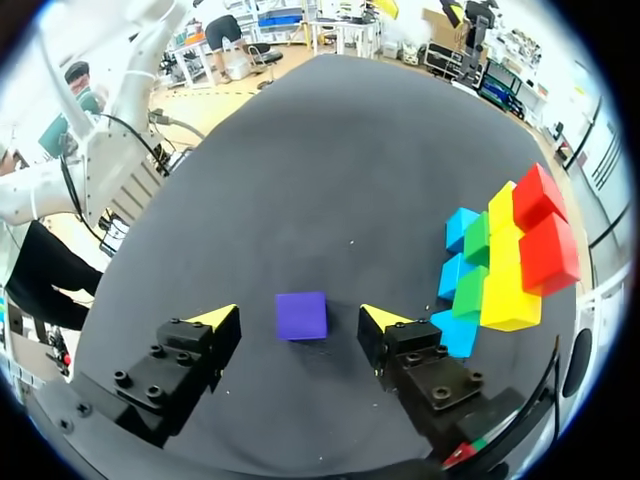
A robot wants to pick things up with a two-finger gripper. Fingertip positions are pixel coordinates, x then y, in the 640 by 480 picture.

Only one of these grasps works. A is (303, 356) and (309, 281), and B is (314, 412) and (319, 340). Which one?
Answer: A

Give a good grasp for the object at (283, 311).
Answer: [[268, 318], [339, 317]]

